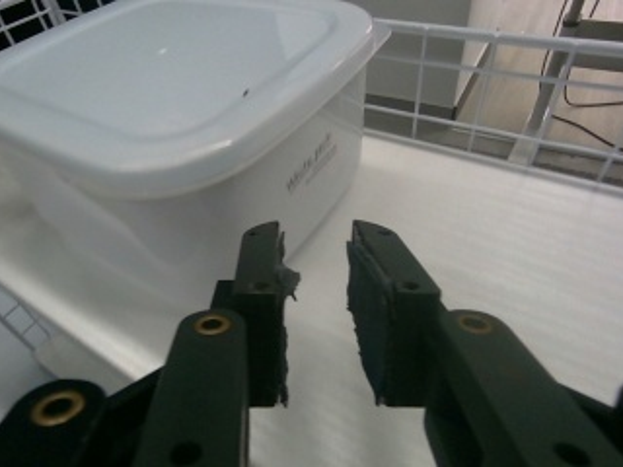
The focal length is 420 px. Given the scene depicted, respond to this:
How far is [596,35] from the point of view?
4.196 ft

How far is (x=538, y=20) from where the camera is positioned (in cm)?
185.7

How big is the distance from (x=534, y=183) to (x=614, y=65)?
4.793ft

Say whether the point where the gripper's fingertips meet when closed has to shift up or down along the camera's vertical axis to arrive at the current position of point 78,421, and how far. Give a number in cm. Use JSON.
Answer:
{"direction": "down", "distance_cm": 1.8}

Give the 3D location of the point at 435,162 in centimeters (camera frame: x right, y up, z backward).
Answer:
(5.4, 3.1, -19.0)

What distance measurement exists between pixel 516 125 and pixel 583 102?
276mm

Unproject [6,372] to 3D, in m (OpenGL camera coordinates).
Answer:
(-0.266, -0.122, -0.349)

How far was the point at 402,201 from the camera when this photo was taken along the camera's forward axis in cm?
17.9

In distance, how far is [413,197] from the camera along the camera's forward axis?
0.587ft

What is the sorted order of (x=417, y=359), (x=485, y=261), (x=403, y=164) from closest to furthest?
(x=417, y=359) → (x=485, y=261) → (x=403, y=164)

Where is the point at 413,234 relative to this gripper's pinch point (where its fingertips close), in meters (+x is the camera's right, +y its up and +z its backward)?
(0.039, 0.006, -0.056)

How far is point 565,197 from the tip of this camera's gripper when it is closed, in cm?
12.0

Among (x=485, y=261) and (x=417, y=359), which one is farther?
(x=485, y=261)

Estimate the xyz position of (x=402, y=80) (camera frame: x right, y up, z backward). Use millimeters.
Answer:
(349, 596, -1676)

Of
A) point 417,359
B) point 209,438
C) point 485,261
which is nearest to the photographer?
point 209,438

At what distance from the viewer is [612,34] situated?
1259 mm

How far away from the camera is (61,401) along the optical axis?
57mm

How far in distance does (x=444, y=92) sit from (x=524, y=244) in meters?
1.622

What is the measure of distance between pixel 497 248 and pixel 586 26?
4.784 feet

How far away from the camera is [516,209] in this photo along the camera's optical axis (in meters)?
0.173

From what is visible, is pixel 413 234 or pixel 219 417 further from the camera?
pixel 413 234

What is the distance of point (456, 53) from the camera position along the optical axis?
149.1cm

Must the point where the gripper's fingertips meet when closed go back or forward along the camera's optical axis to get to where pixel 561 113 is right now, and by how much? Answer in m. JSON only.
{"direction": "forward", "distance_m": 1.520}

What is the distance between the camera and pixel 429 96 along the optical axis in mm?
1669

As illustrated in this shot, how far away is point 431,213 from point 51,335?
346mm

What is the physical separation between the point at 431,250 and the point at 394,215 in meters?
0.021

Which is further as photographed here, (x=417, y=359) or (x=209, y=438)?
(x=417, y=359)
